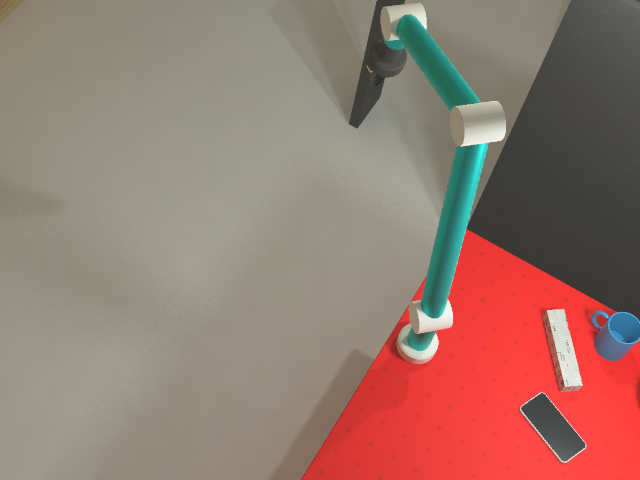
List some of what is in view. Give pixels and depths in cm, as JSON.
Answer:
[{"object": "box", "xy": [562, 350], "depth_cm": 245.3}]

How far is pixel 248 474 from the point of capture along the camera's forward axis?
2937mm

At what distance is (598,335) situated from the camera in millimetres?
2485

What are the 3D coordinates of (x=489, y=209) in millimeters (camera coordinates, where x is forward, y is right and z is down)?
(3093, 503, -90)

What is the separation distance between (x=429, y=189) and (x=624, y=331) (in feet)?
3.628

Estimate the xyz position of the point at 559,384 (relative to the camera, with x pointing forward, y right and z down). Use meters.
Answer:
(2.442, 0.561, 0.338)

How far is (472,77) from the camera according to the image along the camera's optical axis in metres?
3.729

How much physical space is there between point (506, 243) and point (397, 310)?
0.393 m

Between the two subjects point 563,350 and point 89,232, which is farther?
point 89,232

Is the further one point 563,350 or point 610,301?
point 610,301

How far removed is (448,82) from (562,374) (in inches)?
33.19

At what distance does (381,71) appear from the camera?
2.309m

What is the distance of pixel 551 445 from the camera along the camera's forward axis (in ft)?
7.753

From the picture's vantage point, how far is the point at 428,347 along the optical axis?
7.940ft

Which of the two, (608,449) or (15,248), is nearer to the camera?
(608,449)

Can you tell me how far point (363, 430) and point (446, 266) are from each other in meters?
0.457

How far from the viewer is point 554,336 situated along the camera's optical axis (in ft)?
8.099

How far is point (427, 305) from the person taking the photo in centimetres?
224.6
